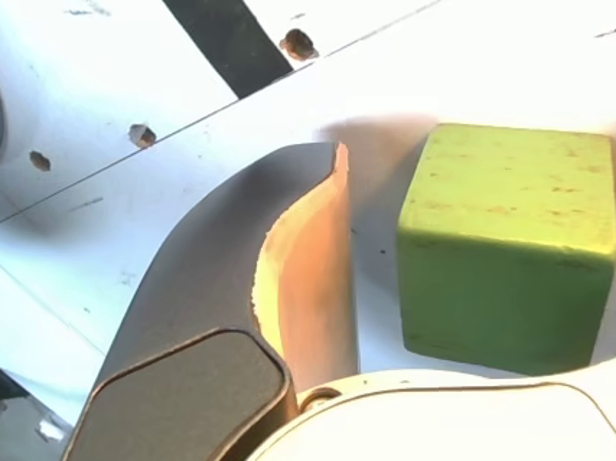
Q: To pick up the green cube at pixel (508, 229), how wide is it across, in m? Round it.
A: 0.04 m.
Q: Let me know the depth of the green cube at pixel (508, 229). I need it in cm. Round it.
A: 10 cm.
